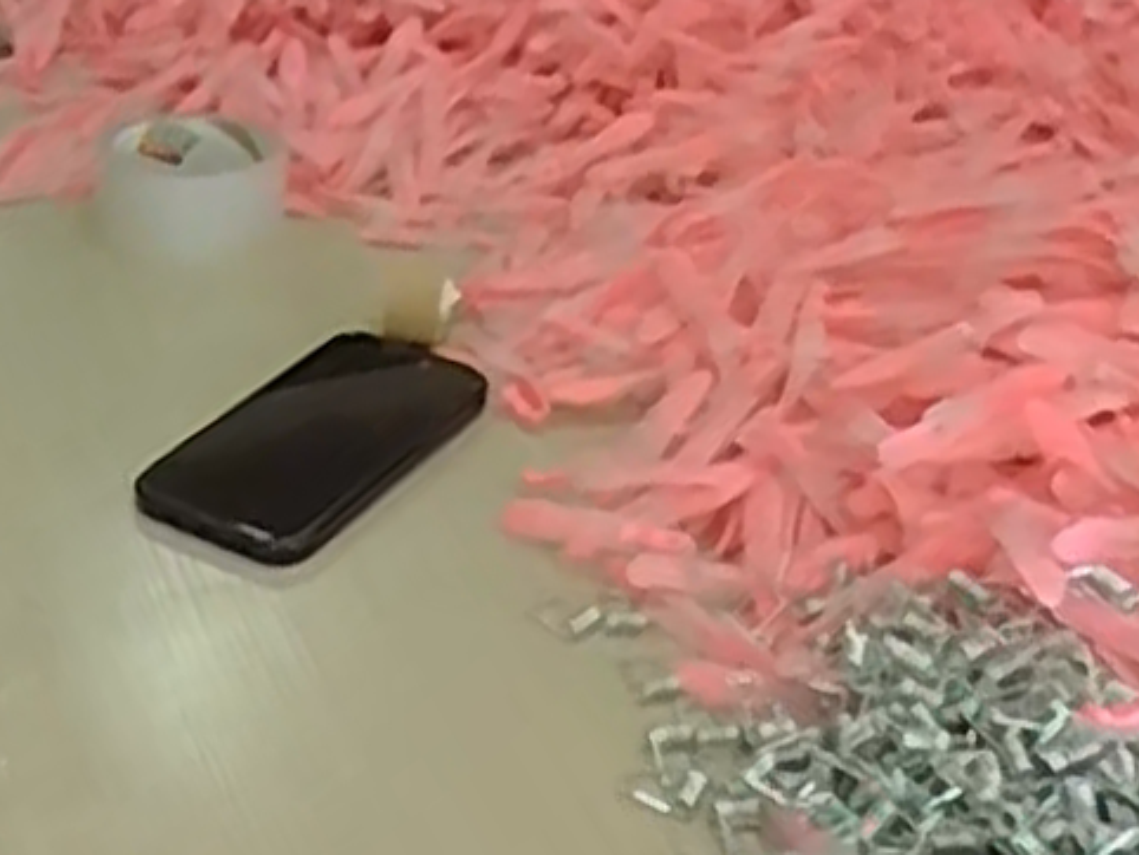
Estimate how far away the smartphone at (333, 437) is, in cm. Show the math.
Opposite edges: (193, 536), (446, 357)
Actual span across the view ≈ 12.2 cm
Span in the image = √((446 - 193)² + (536 - 357)²) = 310 px
Focal length ≈ 1610 px
Distance from the camera = focal length · actual span / span in the image = 1610 · 12.2 / 310 = 63.4 cm
